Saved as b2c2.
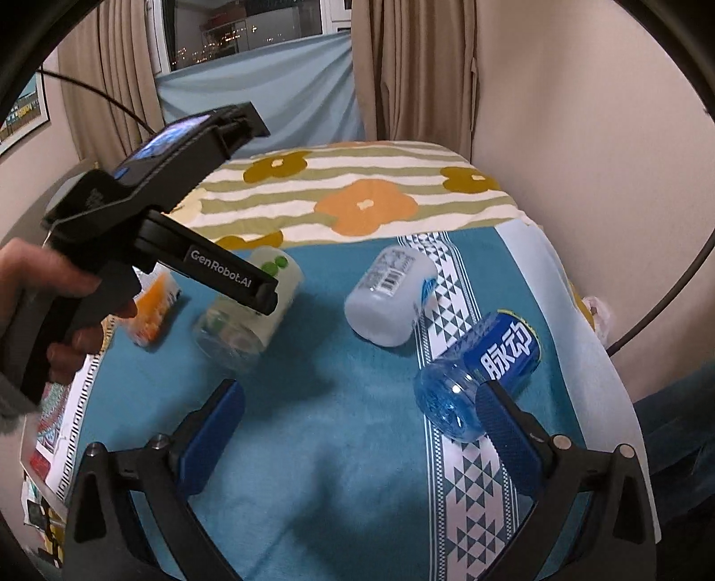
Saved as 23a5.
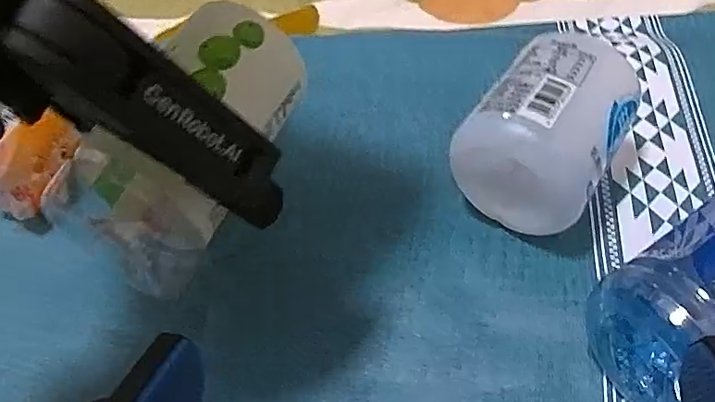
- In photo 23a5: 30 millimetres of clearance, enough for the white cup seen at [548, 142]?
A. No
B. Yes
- A
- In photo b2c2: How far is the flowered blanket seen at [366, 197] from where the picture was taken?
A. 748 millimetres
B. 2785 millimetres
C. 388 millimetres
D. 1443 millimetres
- A
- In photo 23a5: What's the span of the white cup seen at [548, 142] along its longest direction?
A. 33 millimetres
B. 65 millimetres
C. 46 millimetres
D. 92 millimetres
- D
